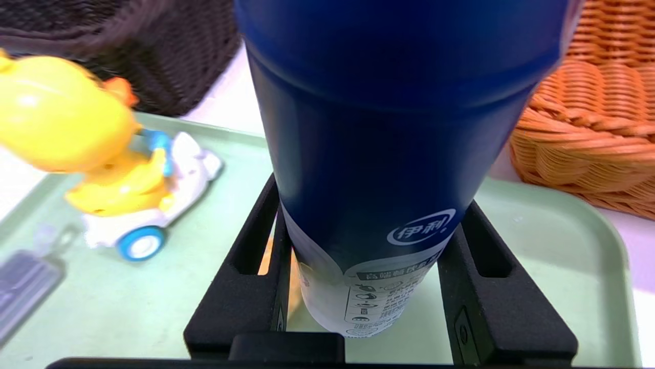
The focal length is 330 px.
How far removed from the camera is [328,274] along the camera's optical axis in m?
0.095

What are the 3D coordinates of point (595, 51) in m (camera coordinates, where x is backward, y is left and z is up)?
(-0.251, -0.201, 0.104)

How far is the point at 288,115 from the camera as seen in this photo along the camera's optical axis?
5.8 cm

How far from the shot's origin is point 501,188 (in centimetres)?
20.8

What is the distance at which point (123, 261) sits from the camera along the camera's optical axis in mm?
217

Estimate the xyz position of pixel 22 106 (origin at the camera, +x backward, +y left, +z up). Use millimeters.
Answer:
(-136, 127, 34)

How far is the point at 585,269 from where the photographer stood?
180mm

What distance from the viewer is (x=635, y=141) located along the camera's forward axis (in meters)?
0.117

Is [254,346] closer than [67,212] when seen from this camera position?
Yes

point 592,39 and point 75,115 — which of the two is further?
point 592,39

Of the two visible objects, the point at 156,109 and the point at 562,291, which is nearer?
the point at 562,291

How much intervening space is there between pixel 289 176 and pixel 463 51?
42 mm

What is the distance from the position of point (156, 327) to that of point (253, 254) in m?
0.136

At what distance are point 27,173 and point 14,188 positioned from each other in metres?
0.015

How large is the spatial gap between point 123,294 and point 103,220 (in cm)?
4.8

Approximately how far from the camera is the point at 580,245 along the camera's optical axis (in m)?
0.187

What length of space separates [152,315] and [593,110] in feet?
1.023

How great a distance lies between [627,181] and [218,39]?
1.032 ft

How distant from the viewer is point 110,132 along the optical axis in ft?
0.521

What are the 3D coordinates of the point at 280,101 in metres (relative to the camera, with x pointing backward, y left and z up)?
(-0.057, 0.009, 0.015)

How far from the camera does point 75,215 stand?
0.245 metres

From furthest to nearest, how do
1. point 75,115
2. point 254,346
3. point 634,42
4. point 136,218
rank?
1. point 634,42
2. point 136,218
3. point 75,115
4. point 254,346

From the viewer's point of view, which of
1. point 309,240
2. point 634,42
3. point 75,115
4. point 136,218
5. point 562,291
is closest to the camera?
point 309,240
